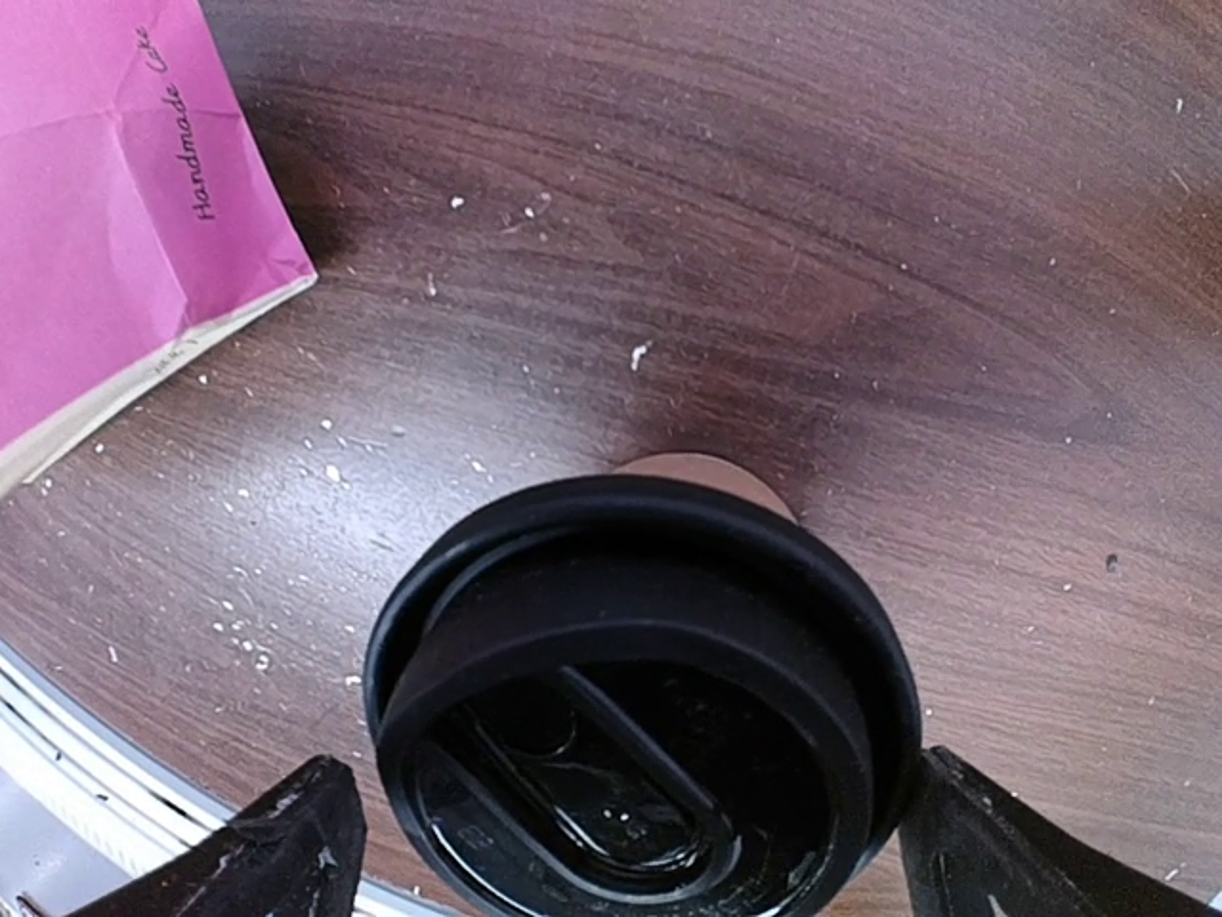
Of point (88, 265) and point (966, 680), point (88, 265) is higher.
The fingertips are 9 centimeters off the tabletop.
